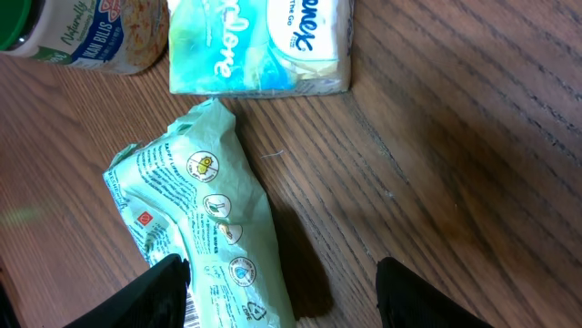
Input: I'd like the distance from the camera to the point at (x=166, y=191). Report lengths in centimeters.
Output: 13.1
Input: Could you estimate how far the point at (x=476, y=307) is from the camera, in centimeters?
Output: 11.0
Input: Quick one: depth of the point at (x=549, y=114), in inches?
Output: 3.8
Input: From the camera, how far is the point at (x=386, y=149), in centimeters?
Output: 11.9
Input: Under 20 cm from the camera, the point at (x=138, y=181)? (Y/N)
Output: Y
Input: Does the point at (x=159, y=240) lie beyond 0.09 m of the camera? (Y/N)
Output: Y
